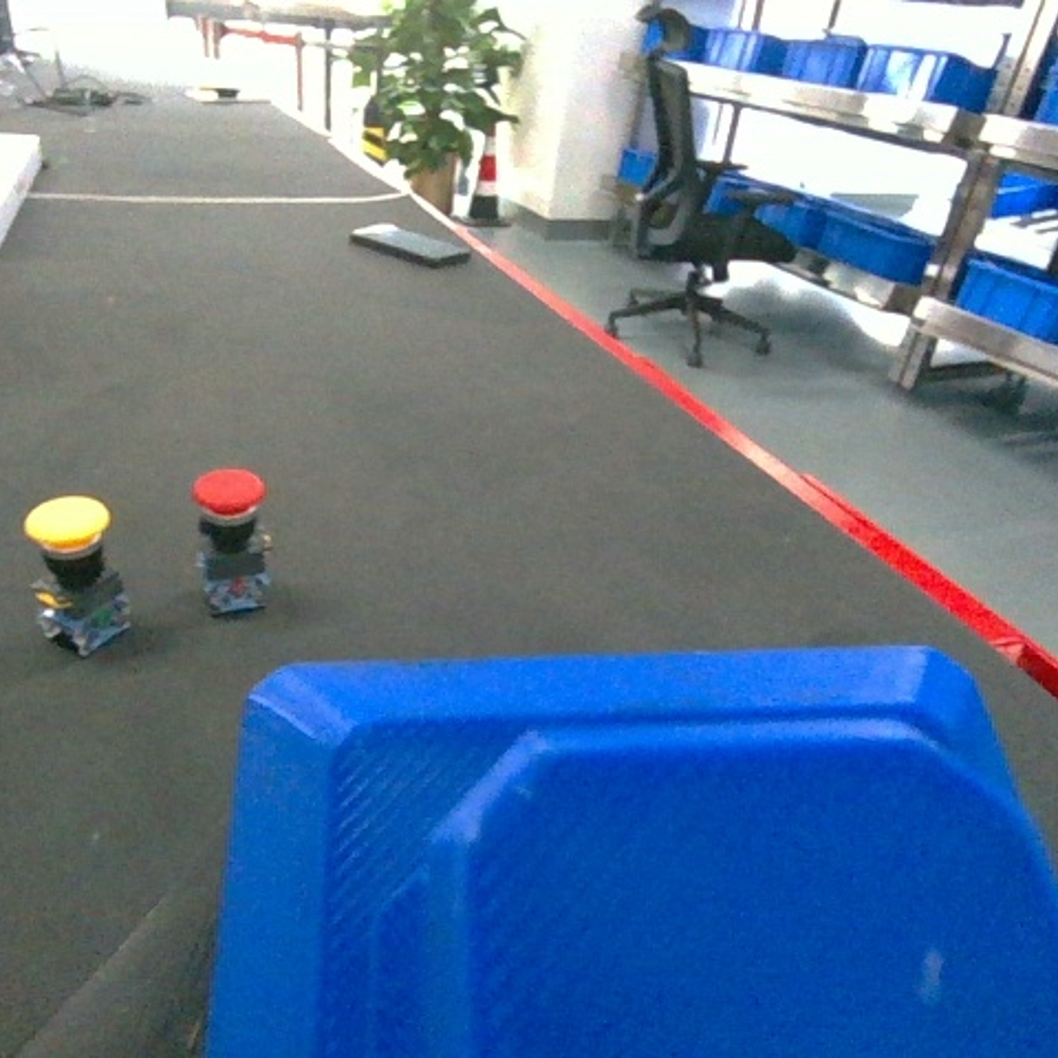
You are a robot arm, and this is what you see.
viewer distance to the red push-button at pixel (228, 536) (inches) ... 19.4
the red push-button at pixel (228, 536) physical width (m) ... 0.037
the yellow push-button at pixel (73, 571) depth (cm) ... 45.3
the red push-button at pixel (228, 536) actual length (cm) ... 8.6
